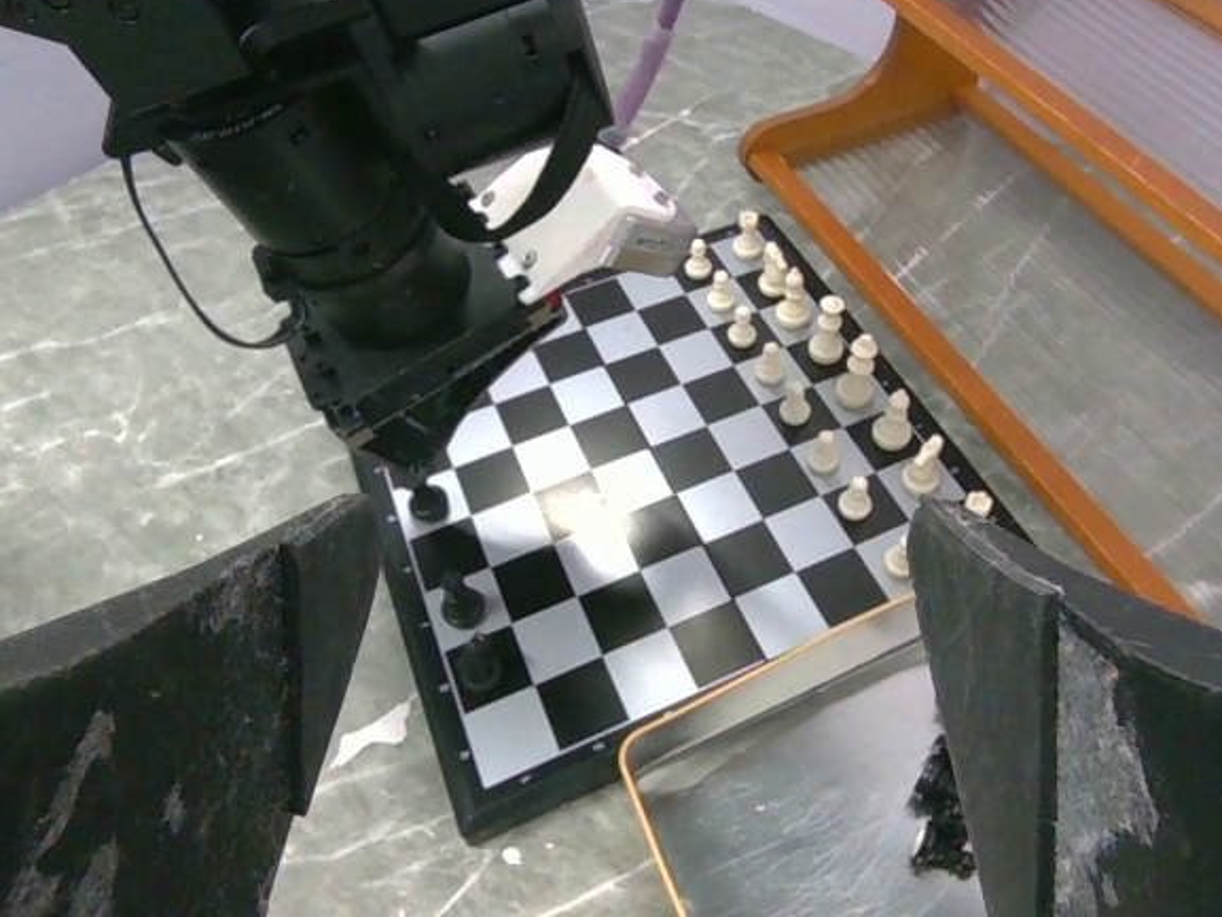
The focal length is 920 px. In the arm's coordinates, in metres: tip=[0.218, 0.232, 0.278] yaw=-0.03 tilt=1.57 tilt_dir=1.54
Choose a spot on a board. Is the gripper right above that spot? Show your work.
Board: pixel (657, 547)
Going straight down, the gripper lands at: (677, 873)
Offset right in the image ≈ -0.010 m
Offset up in the image ≈ 0.149 m
Image right, in the arm's axes = (cos(yaw), sin(yaw)) = (cos(-0.03), sin(-0.03)) = (1.000, -0.030)
Image up, in the arm's axes = (-sin(yaw), cos(yaw)) = (0.030, 1.000)
Move = offset right × image right + offset up × image up = -0.010 × (1.000, -0.030) + 0.149 × (0.030, 1.000) = (-0.006, 0.149) m
Target = tip + move = (0.218, 0.232) + (-0.006, 0.149) = (0.212, 0.381) m
Length of the move = √((-0.006)² + 0.149²) = 0.149 m
Lined up (within 0.02 m)? 0.149 ≥ 0.02, so no
